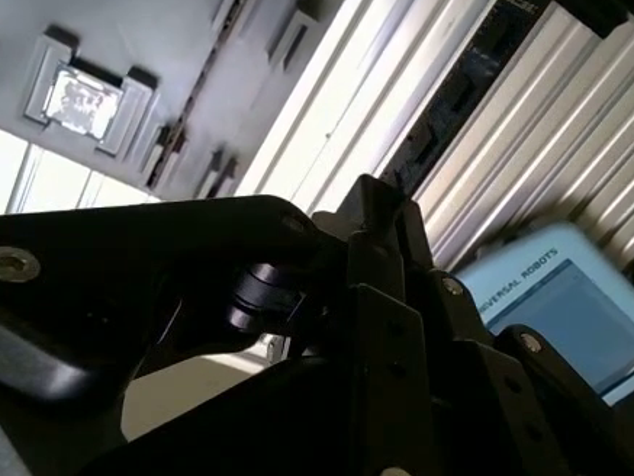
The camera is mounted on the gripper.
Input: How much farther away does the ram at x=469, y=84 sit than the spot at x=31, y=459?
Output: 7.1cm
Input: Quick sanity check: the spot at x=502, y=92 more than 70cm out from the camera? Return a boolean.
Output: False
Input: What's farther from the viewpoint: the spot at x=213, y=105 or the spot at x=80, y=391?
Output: The spot at x=213, y=105
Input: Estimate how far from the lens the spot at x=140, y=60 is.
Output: 34.3cm
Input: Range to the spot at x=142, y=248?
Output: 8.7cm
